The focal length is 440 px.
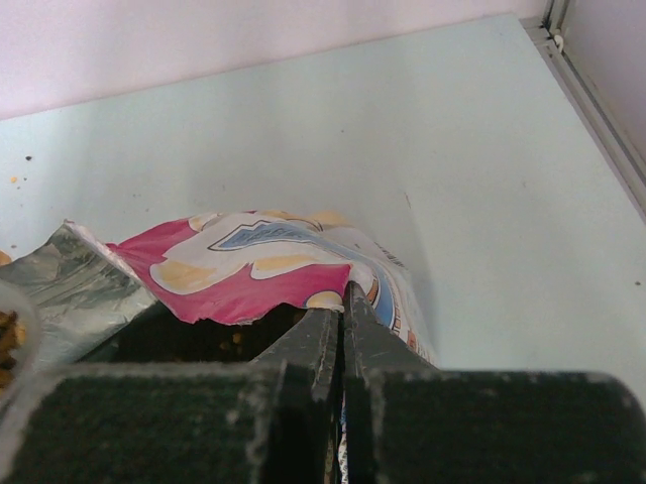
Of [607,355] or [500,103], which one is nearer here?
[607,355]

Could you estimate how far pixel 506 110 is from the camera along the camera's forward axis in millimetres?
574

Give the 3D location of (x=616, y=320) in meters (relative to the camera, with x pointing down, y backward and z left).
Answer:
(0.078, -0.413, -0.291)

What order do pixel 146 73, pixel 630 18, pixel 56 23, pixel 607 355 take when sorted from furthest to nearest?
pixel 146 73, pixel 56 23, pixel 630 18, pixel 607 355

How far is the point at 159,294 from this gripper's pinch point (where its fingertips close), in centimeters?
6.2

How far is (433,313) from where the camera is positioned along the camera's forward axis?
449 mm

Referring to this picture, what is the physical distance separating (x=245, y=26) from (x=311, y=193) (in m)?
0.294

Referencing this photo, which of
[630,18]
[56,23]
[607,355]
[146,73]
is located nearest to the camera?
[607,355]

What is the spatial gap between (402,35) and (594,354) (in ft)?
1.766

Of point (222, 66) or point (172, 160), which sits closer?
point (172, 160)

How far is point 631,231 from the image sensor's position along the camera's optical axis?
0.458 m

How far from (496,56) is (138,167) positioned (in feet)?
1.787

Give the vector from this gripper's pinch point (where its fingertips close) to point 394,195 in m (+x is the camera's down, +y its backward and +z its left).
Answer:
(-0.076, -0.383, -0.081)

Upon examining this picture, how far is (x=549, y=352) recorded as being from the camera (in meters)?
0.409

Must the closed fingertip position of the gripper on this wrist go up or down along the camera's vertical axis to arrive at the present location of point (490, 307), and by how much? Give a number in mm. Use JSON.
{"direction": "down", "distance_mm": 50}

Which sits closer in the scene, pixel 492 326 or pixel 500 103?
pixel 492 326

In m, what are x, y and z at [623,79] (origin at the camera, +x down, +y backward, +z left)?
(-0.219, -0.559, -0.403)

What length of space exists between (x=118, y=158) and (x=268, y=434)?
690mm

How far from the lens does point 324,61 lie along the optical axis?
683mm

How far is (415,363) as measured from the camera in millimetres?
81

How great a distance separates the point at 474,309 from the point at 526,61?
1.313ft

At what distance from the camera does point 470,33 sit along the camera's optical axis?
0.665 meters

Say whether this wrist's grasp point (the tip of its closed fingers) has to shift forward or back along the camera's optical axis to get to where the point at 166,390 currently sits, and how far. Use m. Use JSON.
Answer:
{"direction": "back", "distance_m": 0.115}

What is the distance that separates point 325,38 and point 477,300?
47.5 cm

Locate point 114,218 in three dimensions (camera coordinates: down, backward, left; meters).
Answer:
(-0.031, -0.586, 0.275)

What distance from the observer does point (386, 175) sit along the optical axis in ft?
1.802

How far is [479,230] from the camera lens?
0.488m
